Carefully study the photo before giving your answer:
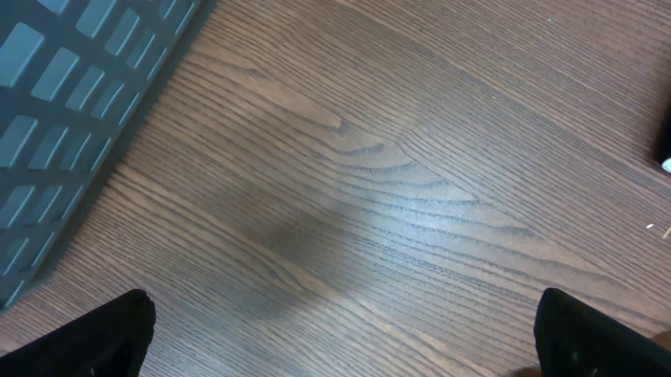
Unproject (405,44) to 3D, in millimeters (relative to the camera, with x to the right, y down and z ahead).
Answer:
(59, -127, 295)

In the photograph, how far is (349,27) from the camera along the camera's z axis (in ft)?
0.965

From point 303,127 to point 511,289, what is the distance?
0.224 meters

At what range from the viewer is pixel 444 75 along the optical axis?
29.5 centimetres

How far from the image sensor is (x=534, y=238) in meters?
0.292

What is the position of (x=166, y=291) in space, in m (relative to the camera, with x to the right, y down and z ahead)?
(-0.140, 0.083, 0.276)

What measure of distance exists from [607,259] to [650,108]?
141mm

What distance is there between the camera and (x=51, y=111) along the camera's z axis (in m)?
0.169

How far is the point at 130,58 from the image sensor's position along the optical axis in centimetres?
20.6

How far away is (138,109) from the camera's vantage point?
25.4cm

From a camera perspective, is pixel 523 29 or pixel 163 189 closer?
pixel 163 189

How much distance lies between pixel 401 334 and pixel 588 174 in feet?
0.708

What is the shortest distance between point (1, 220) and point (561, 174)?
0.391 m

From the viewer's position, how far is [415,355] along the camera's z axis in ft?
0.926

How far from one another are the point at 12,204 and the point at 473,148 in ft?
1.029

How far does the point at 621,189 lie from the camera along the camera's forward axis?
297mm

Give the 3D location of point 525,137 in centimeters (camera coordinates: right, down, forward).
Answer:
(16.5, -4.6, 29.6)

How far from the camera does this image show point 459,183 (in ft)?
0.956

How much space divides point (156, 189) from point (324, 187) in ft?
0.454

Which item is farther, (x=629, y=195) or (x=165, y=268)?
(x=629, y=195)
